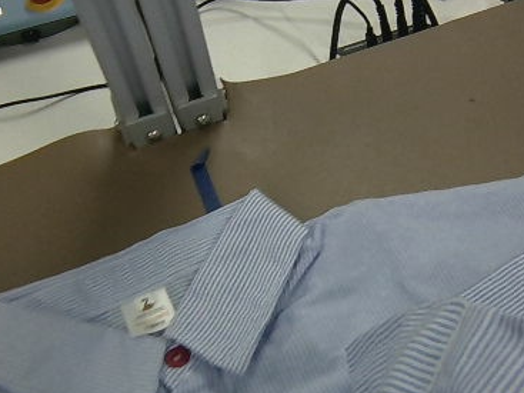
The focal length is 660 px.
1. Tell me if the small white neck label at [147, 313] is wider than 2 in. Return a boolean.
False
